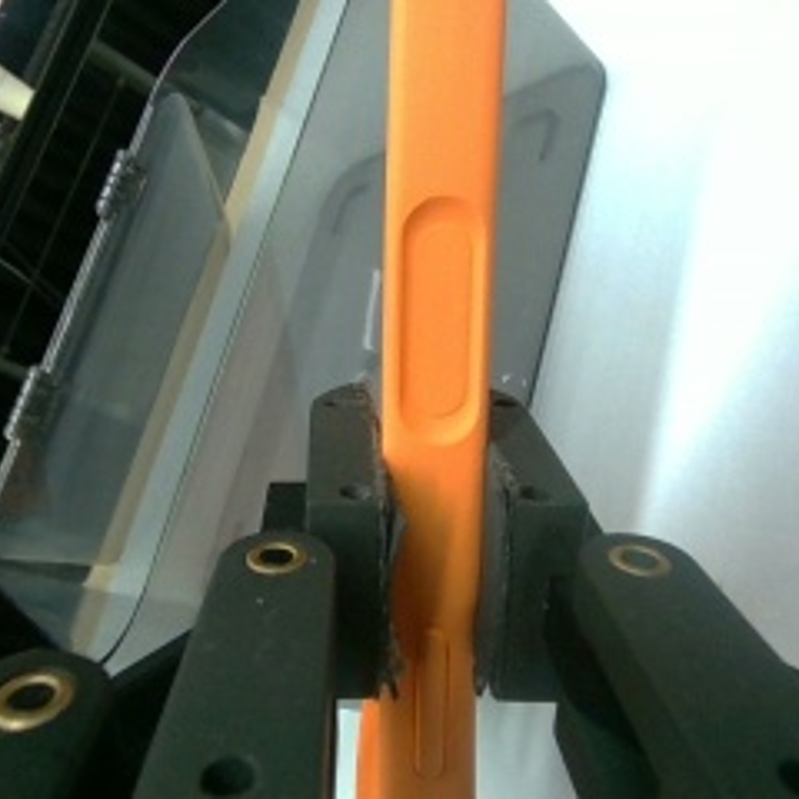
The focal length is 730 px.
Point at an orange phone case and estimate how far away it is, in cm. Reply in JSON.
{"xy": [444, 334], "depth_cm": 8.6}
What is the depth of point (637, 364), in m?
0.194
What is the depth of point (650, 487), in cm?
17.8
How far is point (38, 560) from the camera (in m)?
0.285
